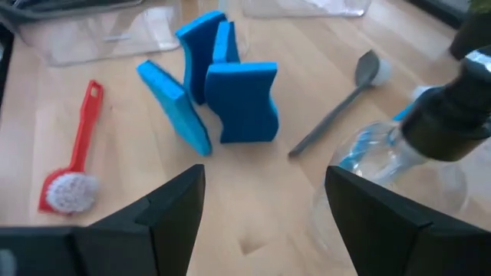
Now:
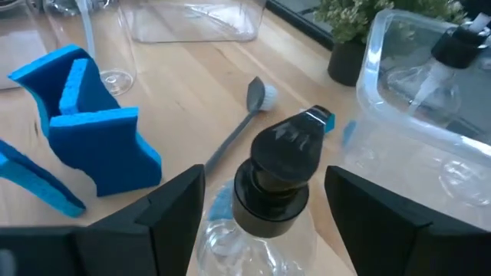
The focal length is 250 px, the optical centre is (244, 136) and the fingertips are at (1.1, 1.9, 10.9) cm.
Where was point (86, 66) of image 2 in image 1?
[229, 27]
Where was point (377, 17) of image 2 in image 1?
out of view
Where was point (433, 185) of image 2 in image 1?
out of view
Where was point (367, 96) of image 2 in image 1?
out of view
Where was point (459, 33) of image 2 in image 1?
out of view
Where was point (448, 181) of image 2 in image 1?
out of view
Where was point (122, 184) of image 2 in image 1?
[244, 134]
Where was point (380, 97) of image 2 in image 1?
out of view
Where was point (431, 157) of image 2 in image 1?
out of view
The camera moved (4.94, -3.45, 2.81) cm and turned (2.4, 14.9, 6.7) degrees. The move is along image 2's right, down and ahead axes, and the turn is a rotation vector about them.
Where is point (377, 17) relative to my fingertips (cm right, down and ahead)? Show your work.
Same point in image 1: out of view, so can't triangulate
Depth: about 25.6 cm
Right of the camera: about 13.8 cm
Down from the camera: about -12.4 cm
From the fingertips = (right, down, depth) - fingertips = (13.8, -12.4, 25.6) - (1.1, 1.9, 10.9) = (12.7, -14.3, 14.7) cm
Would closing now pinch that exact spot? no
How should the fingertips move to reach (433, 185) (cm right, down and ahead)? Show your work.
Same point in image 1: out of view, so can't triangulate
Depth: about 20.2 cm
Right of the camera = (x - centre x) * depth / focal length = (433 - 244) * 20.2 / 250 = 15.3 cm
Down from the camera = (y - centre y) * depth / focal length = (185 - 136) * 20.2 / 250 = 4.0 cm
From the fingertips = (right, down, depth) - fingertips = (15.3, 4.0, 20.2) - (1.1, 1.9, 10.9) = (14.2, 2.1, 9.3) cm
Would closing now pinch that exact spot? no
